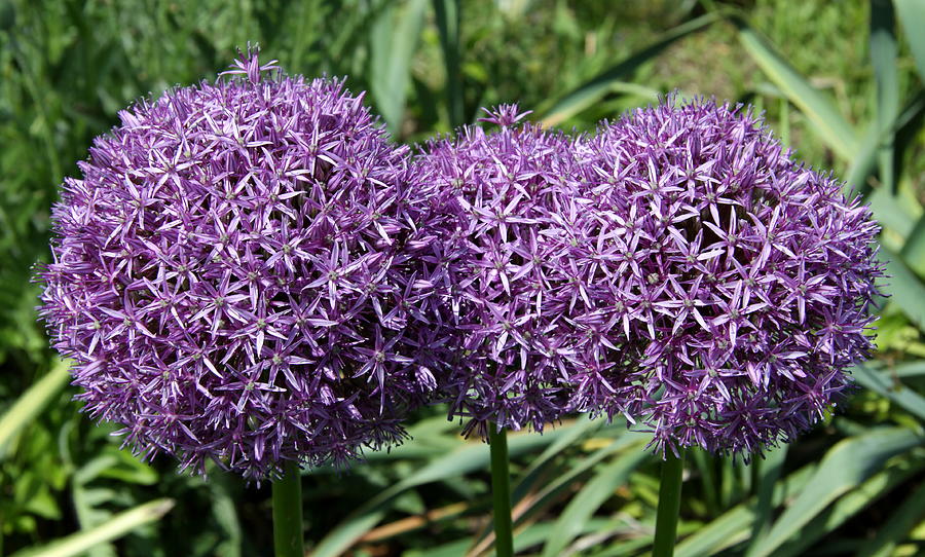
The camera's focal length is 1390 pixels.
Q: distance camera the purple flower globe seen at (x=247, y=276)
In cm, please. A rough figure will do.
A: Roughly 41cm
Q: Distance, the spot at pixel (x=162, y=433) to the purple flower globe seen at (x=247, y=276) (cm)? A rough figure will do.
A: Roughly 6cm
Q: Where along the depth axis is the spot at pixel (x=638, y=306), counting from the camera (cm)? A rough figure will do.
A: Roughly 42cm
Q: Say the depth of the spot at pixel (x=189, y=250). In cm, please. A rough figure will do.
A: Roughly 41cm
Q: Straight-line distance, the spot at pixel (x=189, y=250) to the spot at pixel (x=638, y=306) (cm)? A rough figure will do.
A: Roughly 13cm
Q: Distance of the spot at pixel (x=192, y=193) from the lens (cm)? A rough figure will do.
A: Roughly 42cm
